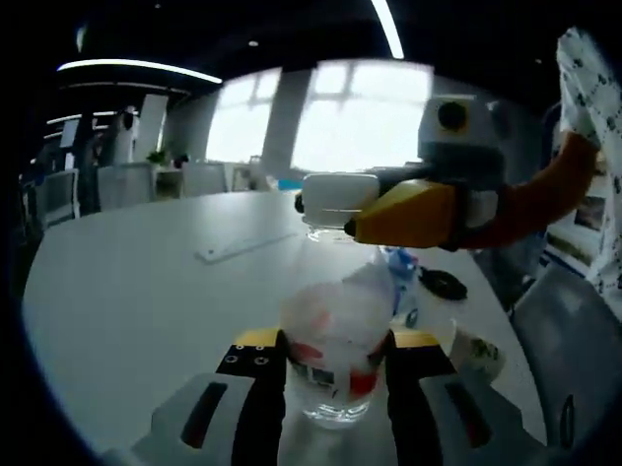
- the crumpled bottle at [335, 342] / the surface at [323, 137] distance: 291.2 cm
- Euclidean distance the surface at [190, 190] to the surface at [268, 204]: 80.0 cm
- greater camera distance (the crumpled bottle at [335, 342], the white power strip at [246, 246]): the white power strip
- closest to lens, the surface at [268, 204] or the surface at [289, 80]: the surface at [268, 204]
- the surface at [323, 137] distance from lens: 265.3 cm
